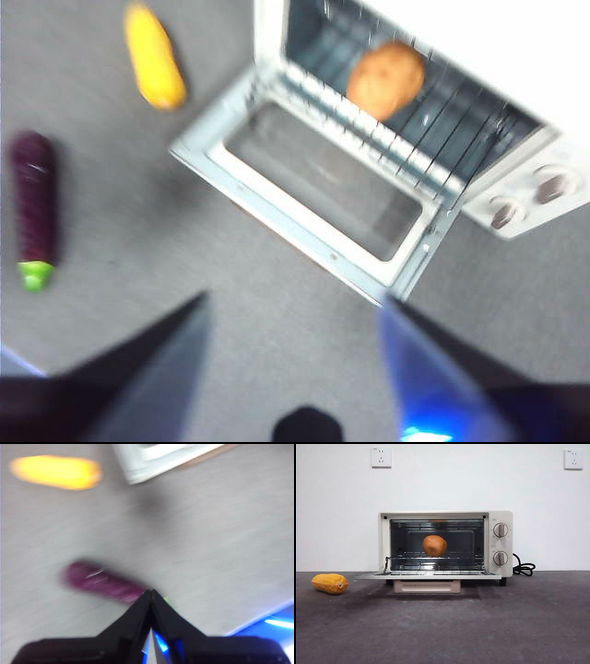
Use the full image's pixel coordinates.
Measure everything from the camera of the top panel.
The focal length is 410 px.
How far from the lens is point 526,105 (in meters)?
0.321

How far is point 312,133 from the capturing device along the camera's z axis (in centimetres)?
52.7

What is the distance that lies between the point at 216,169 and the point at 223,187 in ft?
0.076

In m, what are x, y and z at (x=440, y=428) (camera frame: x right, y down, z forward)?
(0.030, 0.045, 0.091)

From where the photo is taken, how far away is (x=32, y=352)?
1.344 ft

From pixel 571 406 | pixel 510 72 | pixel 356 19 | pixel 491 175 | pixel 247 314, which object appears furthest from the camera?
pixel 356 19

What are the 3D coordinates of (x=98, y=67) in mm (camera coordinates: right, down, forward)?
(-251, -188, 515)

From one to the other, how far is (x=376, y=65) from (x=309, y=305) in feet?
0.843

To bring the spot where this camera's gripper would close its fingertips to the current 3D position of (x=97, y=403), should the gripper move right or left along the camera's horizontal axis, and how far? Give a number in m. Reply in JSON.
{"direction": "left", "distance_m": 0.032}

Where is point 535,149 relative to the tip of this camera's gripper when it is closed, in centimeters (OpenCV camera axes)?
(19.5, -8.5, 21.5)

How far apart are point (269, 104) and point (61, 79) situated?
25.0cm

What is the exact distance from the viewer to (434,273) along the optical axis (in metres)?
0.488

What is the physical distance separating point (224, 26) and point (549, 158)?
0.426 m

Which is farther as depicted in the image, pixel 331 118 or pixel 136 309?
pixel 331 118

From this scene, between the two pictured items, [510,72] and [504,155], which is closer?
[510,72]

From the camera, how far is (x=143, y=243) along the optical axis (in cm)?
45.6

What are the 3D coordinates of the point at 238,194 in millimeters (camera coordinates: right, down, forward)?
(-68, -26, 436)

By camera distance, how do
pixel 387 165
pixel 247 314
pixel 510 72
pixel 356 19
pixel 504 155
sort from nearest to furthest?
1. pixel 510 72
2. pixel 504 155
3. pixel 247 314
4. pixel 387 165
5. pixel 356 19

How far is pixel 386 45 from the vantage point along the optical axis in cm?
40.3

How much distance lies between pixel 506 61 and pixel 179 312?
29.2cm

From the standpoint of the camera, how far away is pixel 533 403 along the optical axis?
0.062 m

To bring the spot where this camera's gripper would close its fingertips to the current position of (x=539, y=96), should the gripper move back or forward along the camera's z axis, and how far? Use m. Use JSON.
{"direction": "forward", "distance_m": 0.174}

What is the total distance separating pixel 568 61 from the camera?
271 mm

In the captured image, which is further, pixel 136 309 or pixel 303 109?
pixel 303 109

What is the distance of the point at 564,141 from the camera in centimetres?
32.6

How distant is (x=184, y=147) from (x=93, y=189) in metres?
0.117

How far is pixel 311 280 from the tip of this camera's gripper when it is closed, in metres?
0.338
